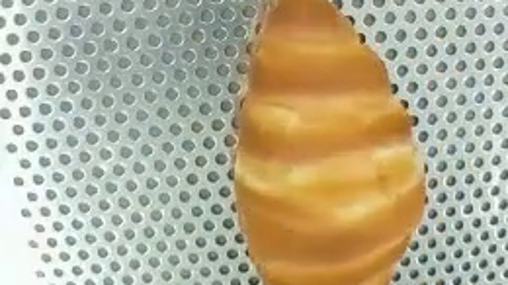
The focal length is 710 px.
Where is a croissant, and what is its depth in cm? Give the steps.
Pixel: (327, 162)
Edges: (235, 174), (423, 174)
Apparent size = 423 - 235 = 188 px
Physical size ~ 6.5 cm
Distance = focal length * physical size / apparent size = 710 * 6.5 / 188 = 24.5 cm
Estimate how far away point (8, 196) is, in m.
0.267
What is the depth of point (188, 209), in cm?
27.7
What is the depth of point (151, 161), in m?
0.269
